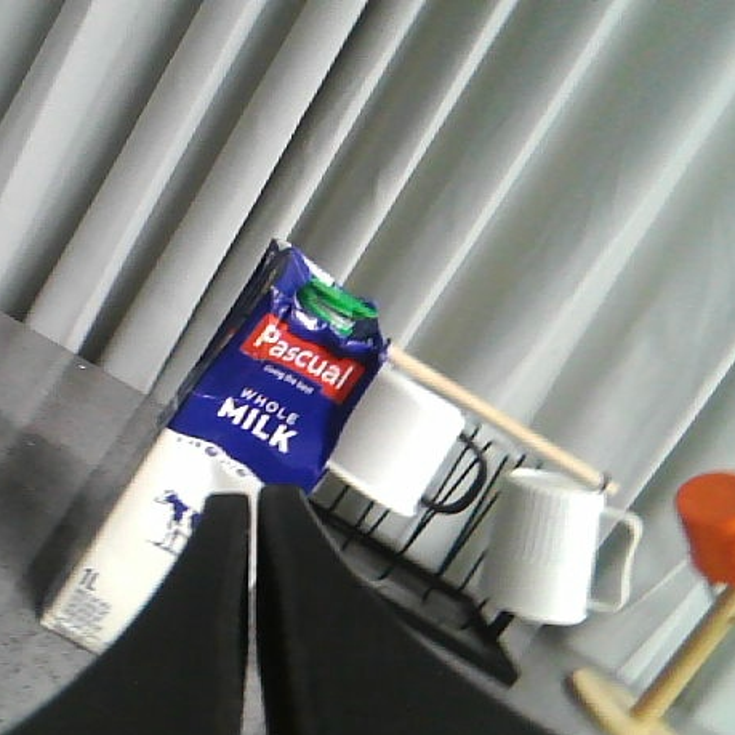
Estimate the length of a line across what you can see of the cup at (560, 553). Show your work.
Actual span: about 10.7 cm
Endpoints: (546, 622), (575, 482)
Span in the image = sqrt((575 - 546)^2 + (622 - 482)^2) = 143 px
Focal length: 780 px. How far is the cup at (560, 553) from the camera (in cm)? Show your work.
Distance = focal length * actual span / span in the image = 780 * 10.7 / 143 = 58.4 cm
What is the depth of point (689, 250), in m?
0.799
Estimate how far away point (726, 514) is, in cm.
67.5
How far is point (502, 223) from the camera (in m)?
0.808
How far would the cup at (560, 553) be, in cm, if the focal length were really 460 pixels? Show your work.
Distance = focal length * actual span / span in the image = 460 * 10.7 / 143 = 34.4 cm
